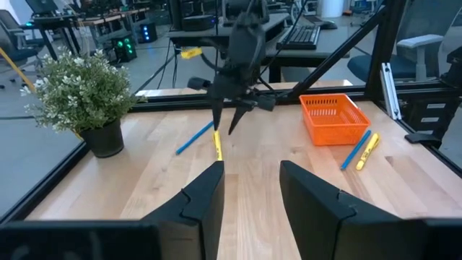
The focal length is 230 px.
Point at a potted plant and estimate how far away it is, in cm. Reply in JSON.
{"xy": [85, 97], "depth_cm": 40.1}
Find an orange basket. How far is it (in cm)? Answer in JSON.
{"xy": [329, 130], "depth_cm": 46.2}
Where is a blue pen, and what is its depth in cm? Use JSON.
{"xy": [349, 162], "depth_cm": 43.8}
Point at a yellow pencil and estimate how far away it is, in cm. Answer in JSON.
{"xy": [217, 141], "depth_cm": 52.4}
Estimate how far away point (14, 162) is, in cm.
199.7
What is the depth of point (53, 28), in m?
3.373
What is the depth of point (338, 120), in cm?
57.5
